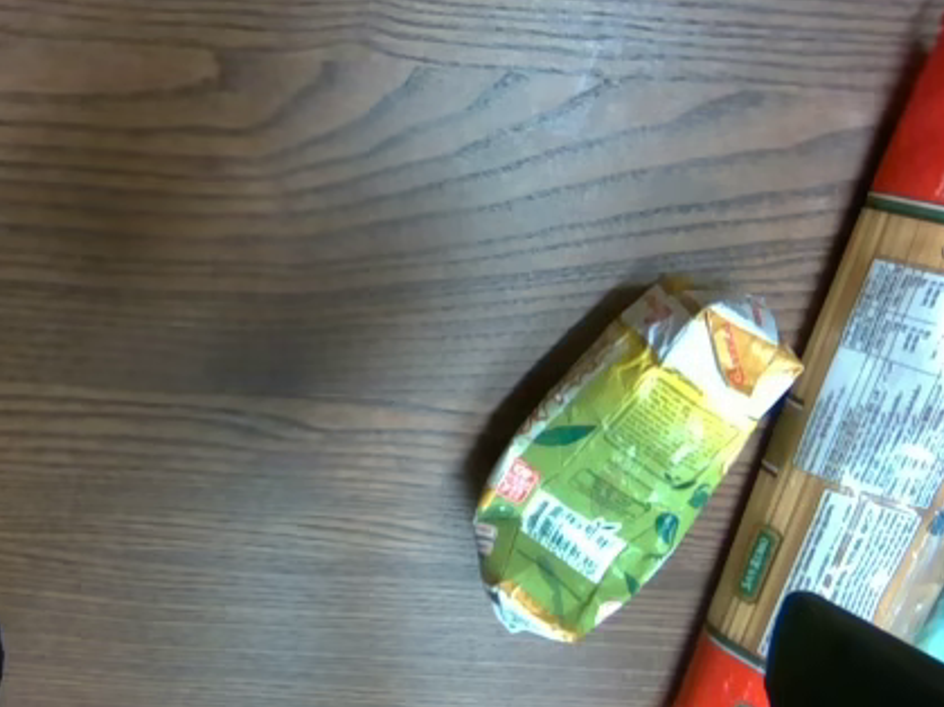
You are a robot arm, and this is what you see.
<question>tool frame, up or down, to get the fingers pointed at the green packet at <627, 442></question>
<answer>Down.</answer>
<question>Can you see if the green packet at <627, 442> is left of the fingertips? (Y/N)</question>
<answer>N.</answer>
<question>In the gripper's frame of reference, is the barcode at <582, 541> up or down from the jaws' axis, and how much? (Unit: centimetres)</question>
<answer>Down 9.7 centimeters.</answer>
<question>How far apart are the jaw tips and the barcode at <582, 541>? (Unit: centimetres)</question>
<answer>18.5 centimeters.</answer>
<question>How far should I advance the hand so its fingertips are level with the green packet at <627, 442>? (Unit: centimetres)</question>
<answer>13.9 centimeters.</answer>
